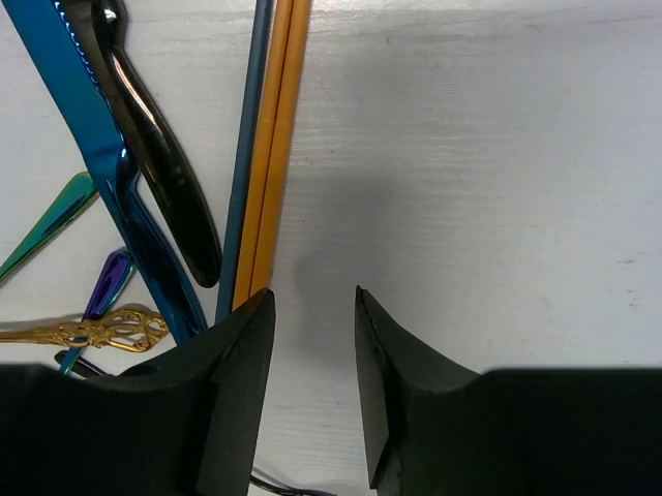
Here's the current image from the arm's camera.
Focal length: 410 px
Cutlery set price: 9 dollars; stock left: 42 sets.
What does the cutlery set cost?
The cutlery set costs 9 dollars.
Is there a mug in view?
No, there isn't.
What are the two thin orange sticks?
They look like a pair of chopsticks.
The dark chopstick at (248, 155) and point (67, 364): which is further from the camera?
The farther one is point (67, 364).
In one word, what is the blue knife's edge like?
Serrated
